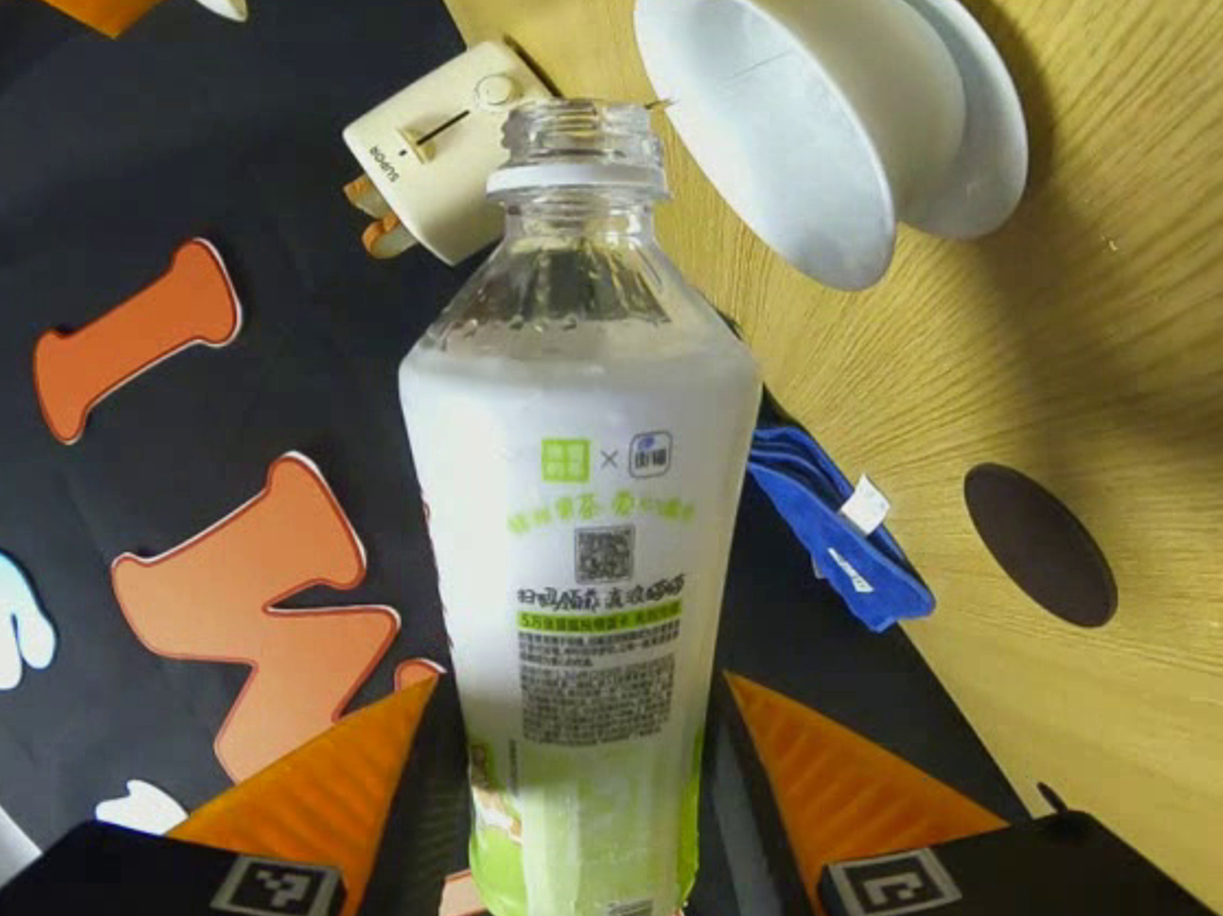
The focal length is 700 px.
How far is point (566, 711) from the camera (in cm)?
9.9
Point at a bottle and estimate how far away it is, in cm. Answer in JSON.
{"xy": [579, 507], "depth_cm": 9.1}
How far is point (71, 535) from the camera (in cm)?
66.6
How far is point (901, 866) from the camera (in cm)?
6.0
